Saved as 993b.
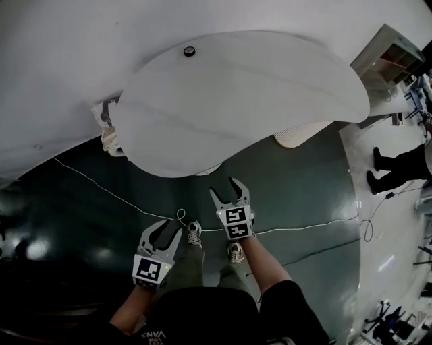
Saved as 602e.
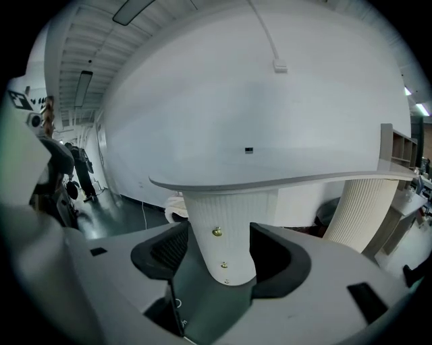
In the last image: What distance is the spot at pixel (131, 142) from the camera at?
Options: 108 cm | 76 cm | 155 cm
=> 108 cm
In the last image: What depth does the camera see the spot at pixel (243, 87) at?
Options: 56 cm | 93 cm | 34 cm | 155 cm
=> 56 cm
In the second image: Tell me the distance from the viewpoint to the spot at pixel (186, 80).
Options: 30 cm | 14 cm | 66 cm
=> 66 cm
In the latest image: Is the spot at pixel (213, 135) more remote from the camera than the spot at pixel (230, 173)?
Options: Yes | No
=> Yes
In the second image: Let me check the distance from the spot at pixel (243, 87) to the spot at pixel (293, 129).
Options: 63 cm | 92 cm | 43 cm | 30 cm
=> 43 cm
